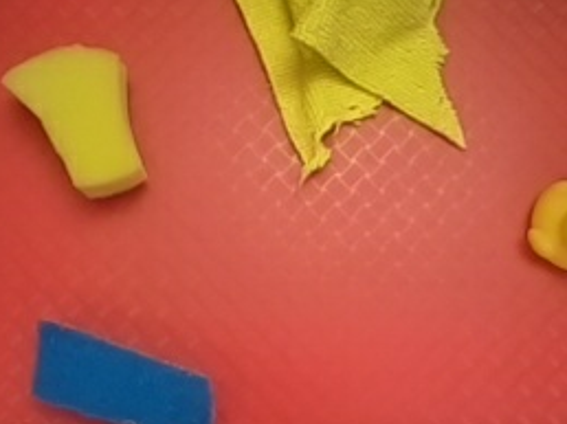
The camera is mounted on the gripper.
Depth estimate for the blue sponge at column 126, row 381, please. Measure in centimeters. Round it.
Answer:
It's roughly 26 centimeters from the lens.
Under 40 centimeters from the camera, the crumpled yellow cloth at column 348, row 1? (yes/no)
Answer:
Yes.
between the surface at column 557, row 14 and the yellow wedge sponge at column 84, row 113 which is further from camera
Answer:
The surface at column 557, row 14 sits farther back.
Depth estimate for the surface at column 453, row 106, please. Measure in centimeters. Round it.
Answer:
The surface at column 453, row 106 sits about 29 centimeters away.
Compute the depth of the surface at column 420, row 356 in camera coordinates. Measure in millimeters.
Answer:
Looks like 277 millimeters.
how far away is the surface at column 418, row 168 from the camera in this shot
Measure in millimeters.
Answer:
The camera is 289 millimeters from the surface at column 418, row 168.
